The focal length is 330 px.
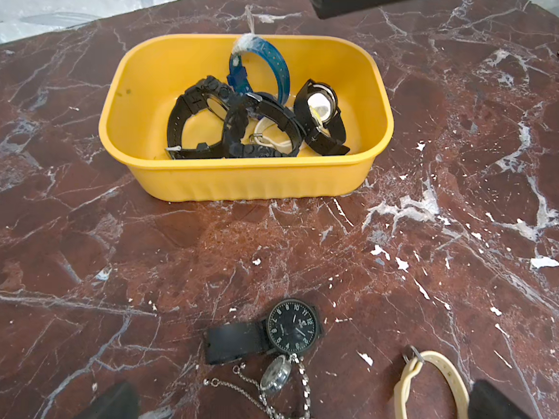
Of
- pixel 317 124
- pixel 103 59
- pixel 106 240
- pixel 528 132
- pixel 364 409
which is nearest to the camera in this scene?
pixel 364 409

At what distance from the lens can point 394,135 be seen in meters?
0.363

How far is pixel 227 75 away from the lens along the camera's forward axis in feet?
1.219

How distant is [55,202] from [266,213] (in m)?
0.192

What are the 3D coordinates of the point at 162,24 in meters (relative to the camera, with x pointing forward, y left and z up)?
(0.474, 0.160, 0.242)

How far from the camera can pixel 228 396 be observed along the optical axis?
229 millimetres

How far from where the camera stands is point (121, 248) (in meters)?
0.291

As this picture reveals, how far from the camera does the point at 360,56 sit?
13.19 inches

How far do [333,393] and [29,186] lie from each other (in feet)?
1.050

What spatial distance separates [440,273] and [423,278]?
0.017 m

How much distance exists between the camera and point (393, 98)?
1.299 ft

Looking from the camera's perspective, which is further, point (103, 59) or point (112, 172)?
point (103, 59)

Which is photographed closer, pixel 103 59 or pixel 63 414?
pixel 63 414

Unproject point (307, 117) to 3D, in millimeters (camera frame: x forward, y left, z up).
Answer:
(316, -29, 84)

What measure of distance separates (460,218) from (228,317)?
23.1 centimetres

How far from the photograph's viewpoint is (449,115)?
381mm

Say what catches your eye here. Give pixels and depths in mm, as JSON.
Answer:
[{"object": "storage box", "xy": [246, 180], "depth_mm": 275}]

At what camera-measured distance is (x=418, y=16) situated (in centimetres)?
49.9
